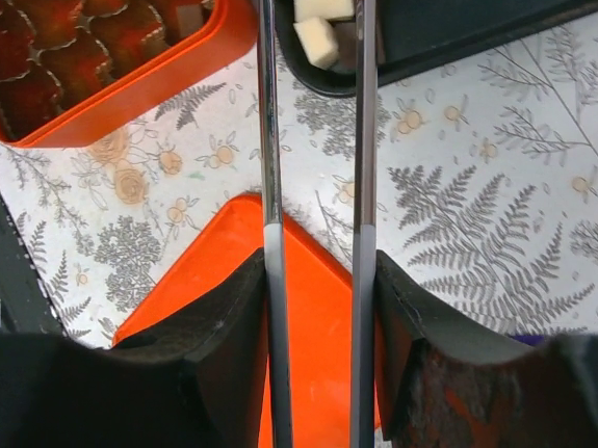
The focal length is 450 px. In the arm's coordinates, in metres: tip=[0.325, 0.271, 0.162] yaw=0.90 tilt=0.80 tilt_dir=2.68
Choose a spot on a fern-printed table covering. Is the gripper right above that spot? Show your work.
Fern-printed table covering: at (547, 224)
Where the gripper would land: (374, 208)
Error right in the image ≈ 0.108 m
Error up in the image ≈ -0.009 m
Image right, in the arm's axes = (cos(yaw), sin(yaw)) = (cos(0.90), sin(0.90)) = (0.622, 0.783)
Image up, in the arm's axes = (-sin(yaw), cos(yaw)) = (-0.783, 0.622)
Move = error right * image right + error up * image up = 0.108 * (0.622, 0.783) + (-0.009) * (-0.783, 0.622) = (0.074, 0.079) m
New position = tip + move = (0.325, 0.271) + (0.074, 0.079) = (0.399, 0.350) m
Length of the move = sqrt(0.074^2 + 0.079^2) = 0.108 m
Lined up (within 0.02 m)? 0.108 >= 0.02, so no
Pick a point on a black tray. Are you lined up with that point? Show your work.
Black tray: at (467, 0)
Where the gripper would land: (374, 208)
Error right in the image ≈ 0.057 m
Error up in the image ≈ 0.128 m
Image right, in the arm's axes = (cos(yaw), sin(yaw)) = (cos(0.90), sin(0.90)) = (0.622, 0.783)
Image up, in the arm's axes = (-sin(yaw), cos(yaw)) = (-0.783, 0.622)
Move = error right * image right + error up * image up = 0.057 * (0.622, 0.783) + 0.128 * (-0.783, 0.622) = (-0.065, 0.124) m
New position = tip + move = (0.325, 0.271) + (-0.065, 0.124) = (0.260, 0.395) m
Length of the move = sqrt((-0.065)^2 + 0.124^2) = 0.140 m
Lined up (within 0.02 m)? 0.140 >= 0.02, so no
